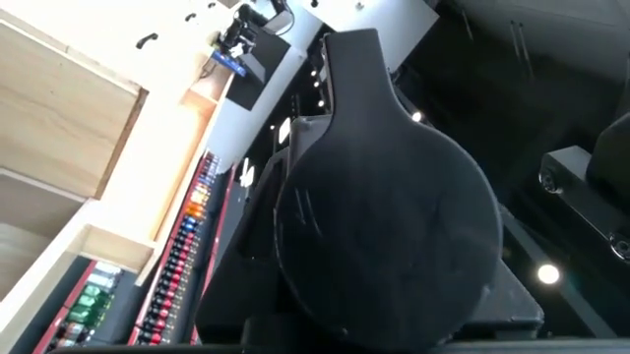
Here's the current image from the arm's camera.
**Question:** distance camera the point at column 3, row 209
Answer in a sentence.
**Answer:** Relative to the camera, the point at column 3, row 209 sits at a depth of 70.2 cm.

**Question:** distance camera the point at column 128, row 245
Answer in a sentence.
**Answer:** Relative to the camera, the point at column 128, row 245 sits at a depth of 79.5 cm.

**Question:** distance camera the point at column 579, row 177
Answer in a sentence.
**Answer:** Relative to the camera, the point at column 579, row 177 sits at a depth of 21.6 cm.

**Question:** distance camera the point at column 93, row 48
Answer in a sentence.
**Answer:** Relative to the camera, the point at column 93, row 48 sits at a depth of 58.4 cm.

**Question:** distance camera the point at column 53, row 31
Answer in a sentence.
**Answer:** Relative to the camera, the point at column 53, row 31 sits at a depth of 56.1 cm.

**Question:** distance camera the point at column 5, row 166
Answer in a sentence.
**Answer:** Relative to the camera, the point at column 5, row 166 sits at a depth of 66.3 cm.

